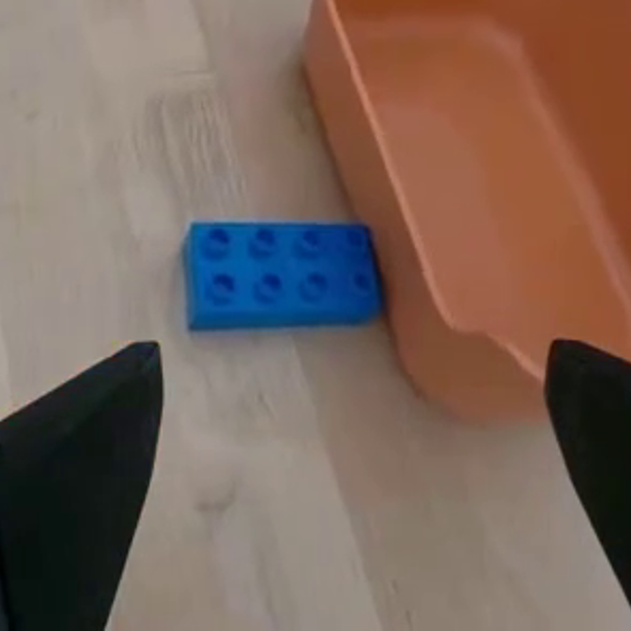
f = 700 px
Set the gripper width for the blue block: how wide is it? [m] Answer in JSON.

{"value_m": 0.034}

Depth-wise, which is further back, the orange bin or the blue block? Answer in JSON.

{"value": "orange bin"}

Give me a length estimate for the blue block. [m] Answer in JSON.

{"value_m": 0.064}

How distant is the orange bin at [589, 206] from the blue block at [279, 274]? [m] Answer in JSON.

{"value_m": 0.158}

